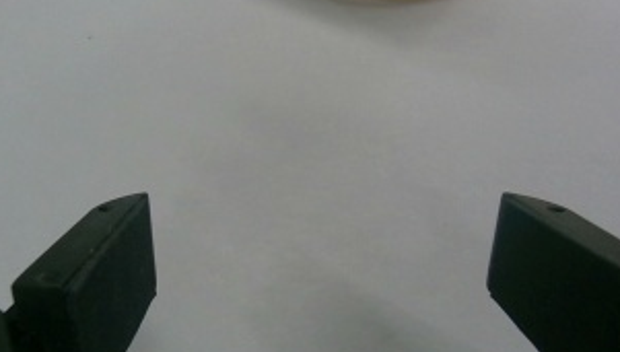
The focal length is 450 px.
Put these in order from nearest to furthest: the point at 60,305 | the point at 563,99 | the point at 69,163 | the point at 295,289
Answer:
the point at 60,305 < the point at 295,289 < the point at 69,163 < the point at 563,99

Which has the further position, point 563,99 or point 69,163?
point 563,99

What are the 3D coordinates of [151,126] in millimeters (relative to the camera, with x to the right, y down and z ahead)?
(-61, -19, 170)

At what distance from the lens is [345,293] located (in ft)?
0.45

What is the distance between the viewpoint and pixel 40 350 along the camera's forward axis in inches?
2.43

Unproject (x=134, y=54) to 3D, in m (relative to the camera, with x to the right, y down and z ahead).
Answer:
(-0.076, -0.053, 0.192)

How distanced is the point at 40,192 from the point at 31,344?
0.11 metres

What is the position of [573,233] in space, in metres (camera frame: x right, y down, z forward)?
(0.046, 0.010, 0.081)

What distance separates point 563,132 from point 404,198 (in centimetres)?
7.2

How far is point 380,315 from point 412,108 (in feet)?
0.28

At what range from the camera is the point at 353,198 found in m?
0.16

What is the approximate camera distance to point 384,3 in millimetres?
218

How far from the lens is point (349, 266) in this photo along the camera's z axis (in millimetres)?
142

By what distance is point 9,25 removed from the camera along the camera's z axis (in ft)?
0.66

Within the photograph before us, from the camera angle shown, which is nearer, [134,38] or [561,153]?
[561,153]

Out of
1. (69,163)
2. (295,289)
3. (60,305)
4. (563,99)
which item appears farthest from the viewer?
(563,99)

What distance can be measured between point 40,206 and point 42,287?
0.10 meters

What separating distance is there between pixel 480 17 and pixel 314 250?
0.468ft

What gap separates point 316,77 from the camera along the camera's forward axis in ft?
0.62

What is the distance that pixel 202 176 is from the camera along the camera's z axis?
0.16 m

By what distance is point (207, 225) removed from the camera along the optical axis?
14.8cm
